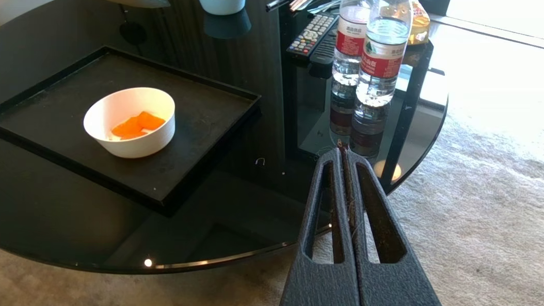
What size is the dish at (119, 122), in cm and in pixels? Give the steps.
Physical span ≈ 12.4 cm
Edge pixels: (83, 122), (174, 122)
Apparent span = 174 − 83 = 91 px
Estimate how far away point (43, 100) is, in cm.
54.9
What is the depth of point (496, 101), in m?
1.324
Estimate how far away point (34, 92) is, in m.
0.558
